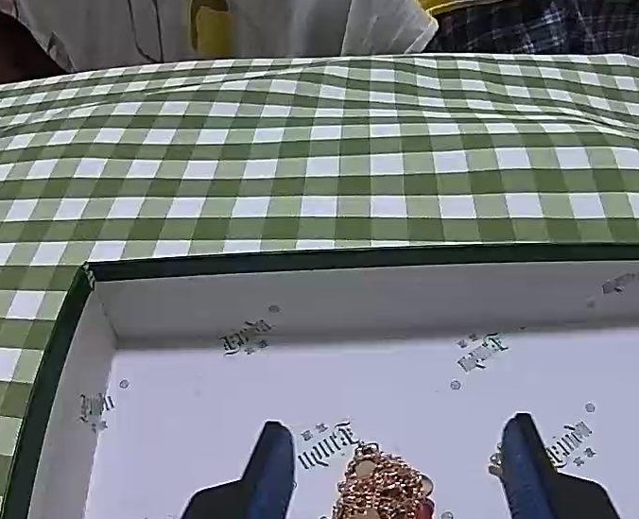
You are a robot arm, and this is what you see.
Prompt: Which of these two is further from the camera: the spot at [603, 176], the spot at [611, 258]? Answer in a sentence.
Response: Looking at the spot at [603, 176] and the spot at [611, 258], the one further back is the spot at [603, 176].

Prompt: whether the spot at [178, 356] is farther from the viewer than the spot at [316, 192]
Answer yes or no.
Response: no

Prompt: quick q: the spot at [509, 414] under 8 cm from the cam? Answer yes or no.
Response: no

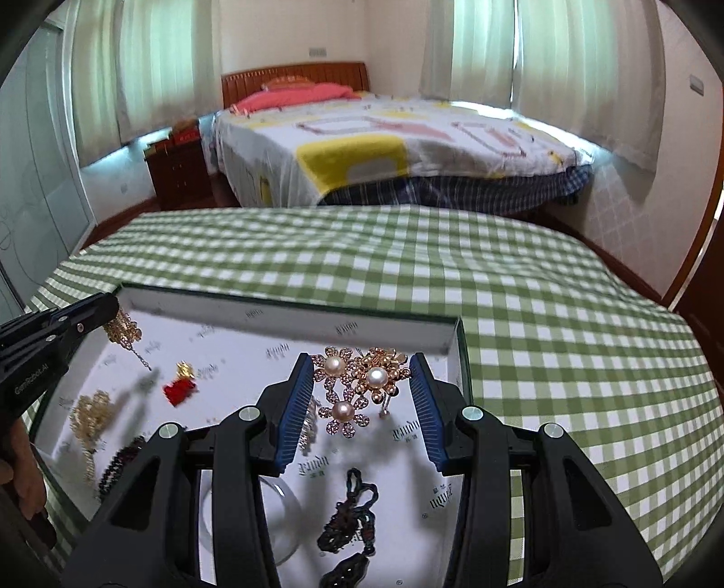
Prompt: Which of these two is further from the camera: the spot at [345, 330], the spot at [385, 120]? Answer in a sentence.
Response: Looking at the spot at [345, 330] and the spot at [385, 120], the one further back is the spot at [385, 120].

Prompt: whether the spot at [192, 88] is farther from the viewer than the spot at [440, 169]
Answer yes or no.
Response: yes

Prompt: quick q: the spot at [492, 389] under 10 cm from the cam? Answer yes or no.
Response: no

